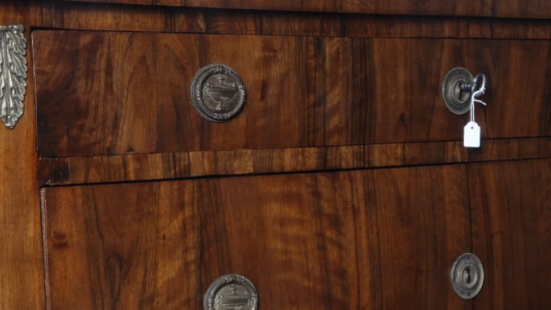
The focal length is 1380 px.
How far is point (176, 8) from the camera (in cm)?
135.5
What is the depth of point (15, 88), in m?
1.290
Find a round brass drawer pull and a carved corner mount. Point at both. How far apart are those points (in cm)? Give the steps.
Round brass drawer pull: at (217, 93), depth ≈ 137.5 cm
Carved corner mount: at (5, 69), depth ≈ 128.4 cm
Gap in the image plane ≈ 18.9 cm
Depth gap = 137.5 − 128.4 = 9.1 cm
Total distance = √(gap in the image plane² + depth gap²) = √(18.9² + 9.1²) = 21.0 cm
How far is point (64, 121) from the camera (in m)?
1.314
